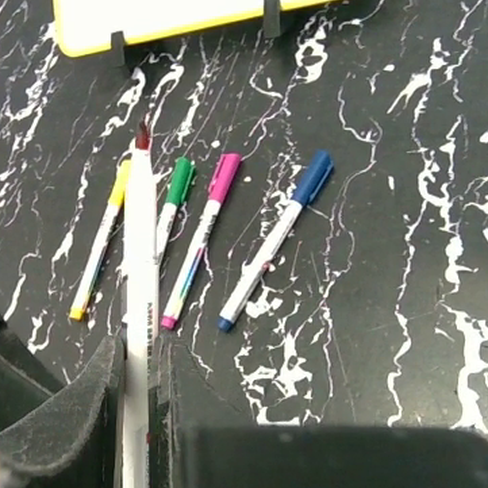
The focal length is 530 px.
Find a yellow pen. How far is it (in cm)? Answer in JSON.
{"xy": [115, 199], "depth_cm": 44.1}
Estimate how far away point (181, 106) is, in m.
0.459
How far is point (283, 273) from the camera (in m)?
0.353
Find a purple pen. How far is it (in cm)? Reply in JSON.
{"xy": [227, 166], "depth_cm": 39.5}
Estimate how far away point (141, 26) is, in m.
0.470
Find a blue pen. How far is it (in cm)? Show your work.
Pixel: (311, 183)
Opposite edges: (219, 326), (328, 155)
Size in the image = sqrt((328 - 219)^2 + (326 - 155)^2) = 203 px
Physical size: about 13.7 cm
Depth = focal length * physical size / size in the image = 530 * 13.7 / 203 = 35.8 cm
